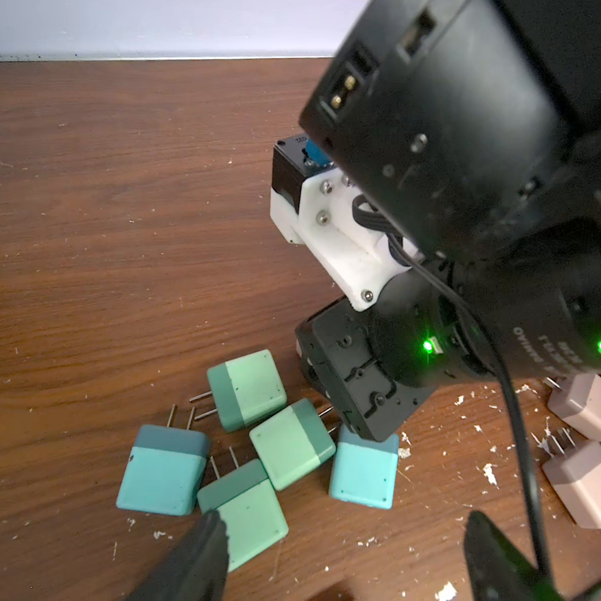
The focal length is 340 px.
Would the mint plug at 249,511 remain out ahead of the end effector after it moves 4 centimetres forward? Yes.
Could you tell me how far to the left or right the mint plug at 249,511 is from the fingers? Roughly is fine. Spell it out. Left five centimetres.
